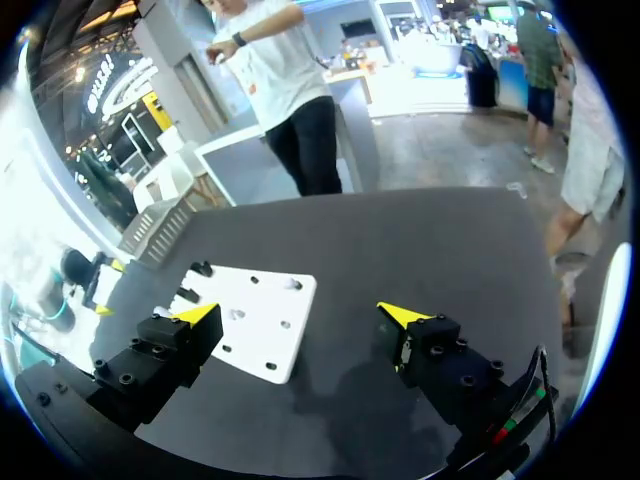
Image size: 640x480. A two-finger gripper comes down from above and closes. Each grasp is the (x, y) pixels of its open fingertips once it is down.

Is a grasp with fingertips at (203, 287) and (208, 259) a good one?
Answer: Yes

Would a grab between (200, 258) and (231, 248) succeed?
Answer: No

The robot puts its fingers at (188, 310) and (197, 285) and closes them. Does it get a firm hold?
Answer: Yes

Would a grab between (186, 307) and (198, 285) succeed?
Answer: Yes

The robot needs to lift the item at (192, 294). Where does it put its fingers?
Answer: [[186, 305], [195, 287]]

